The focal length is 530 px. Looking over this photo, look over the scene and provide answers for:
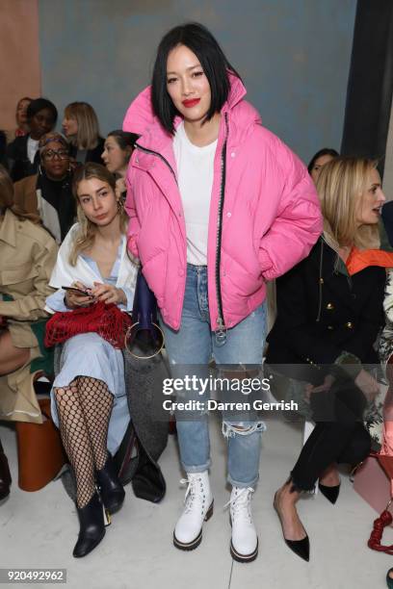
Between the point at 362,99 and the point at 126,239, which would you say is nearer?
the point at 126,239

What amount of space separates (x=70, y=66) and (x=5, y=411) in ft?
13.4

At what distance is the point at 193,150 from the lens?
1601mm

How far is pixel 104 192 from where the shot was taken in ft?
6.97

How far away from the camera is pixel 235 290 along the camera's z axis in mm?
1589

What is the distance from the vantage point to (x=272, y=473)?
2.30 metres

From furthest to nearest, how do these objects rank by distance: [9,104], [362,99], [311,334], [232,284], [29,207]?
[9,104], [362,99], [29,207], [311,334], [232,284]

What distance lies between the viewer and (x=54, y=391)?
1.91 m

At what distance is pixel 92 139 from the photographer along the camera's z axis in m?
4.02

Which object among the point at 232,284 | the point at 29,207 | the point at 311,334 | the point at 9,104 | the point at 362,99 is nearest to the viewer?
the point at 232,284

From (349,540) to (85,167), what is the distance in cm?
173

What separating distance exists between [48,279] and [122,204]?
0.44m

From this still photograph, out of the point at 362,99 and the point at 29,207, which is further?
the point at 362,99

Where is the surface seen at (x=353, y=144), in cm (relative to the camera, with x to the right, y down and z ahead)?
(133, -127, 452)

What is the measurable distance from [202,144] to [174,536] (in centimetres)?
133

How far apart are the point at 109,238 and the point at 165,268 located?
0.62m

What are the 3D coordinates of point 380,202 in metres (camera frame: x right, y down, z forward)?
(0.69, -0.35, 2.00)

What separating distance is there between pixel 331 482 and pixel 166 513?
674 millimetres

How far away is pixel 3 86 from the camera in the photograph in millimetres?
5410

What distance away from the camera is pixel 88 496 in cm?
189

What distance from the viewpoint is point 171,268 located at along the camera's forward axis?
5.30 ft

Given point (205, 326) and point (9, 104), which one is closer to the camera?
point (205, 326)

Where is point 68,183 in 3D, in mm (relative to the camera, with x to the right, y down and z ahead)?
(-812, -708, 3396)
